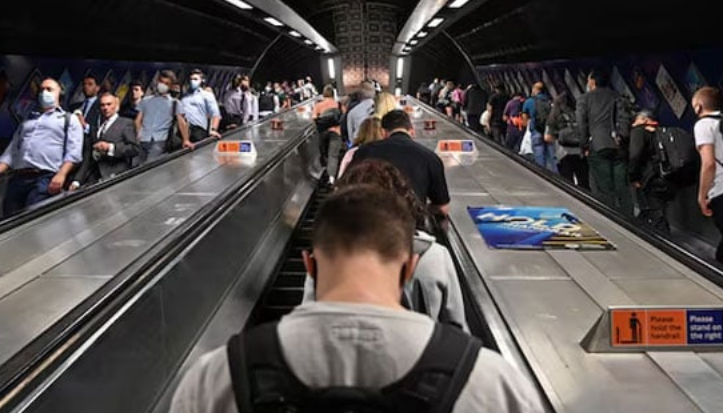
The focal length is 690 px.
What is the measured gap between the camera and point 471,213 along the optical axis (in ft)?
16.9

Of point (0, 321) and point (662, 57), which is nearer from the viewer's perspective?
point (0, 321)

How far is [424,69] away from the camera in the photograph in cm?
3447

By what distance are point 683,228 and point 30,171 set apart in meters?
6.87

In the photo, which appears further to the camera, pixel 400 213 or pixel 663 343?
pixel 663 343

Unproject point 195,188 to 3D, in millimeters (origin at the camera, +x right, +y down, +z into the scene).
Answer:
(-1517, -163, 6364)

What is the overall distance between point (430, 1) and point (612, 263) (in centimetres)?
1002

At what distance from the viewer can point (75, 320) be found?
8.94 ft

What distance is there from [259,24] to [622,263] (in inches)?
760

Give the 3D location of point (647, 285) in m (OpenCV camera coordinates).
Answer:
(1.41, 0.39, 3.39)

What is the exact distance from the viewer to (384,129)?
15.2ft

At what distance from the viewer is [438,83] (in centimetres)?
2602

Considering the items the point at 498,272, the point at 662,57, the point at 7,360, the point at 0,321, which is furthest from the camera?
the point at 662,57

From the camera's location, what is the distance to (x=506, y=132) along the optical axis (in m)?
14.7

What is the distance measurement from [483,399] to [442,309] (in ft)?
5.81

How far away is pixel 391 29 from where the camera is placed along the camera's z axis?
1321 inches

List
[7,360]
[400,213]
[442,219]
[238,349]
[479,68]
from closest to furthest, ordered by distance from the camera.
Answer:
[238,349] < [400,213] < [7,360] < [442,219] < [479,68]

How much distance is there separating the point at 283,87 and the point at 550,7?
18.2m

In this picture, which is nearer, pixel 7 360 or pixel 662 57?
pixel 7 360

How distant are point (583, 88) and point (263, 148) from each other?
6618 millimetres

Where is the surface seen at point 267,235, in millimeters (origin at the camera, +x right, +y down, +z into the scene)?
(-870, 267, 6427)

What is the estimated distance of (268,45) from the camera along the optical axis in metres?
26.9

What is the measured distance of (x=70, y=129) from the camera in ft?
19.1
